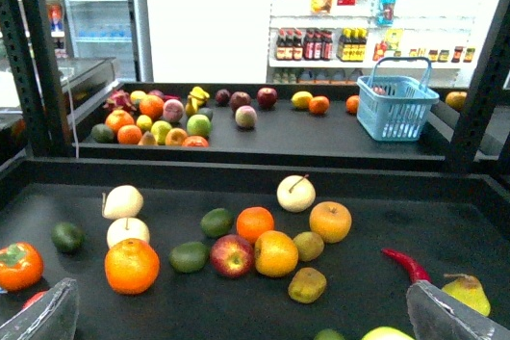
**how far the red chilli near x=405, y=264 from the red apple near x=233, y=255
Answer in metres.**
Approx. 0.333 metres.

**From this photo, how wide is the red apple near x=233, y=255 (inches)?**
Approx. 3.1 inches.

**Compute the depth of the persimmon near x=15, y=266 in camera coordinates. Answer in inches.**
Approx. 26.1 inches.

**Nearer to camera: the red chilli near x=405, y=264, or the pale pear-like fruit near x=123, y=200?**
The red chilli.

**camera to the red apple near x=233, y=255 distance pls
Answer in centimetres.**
Approx. 70.4 centimetres.

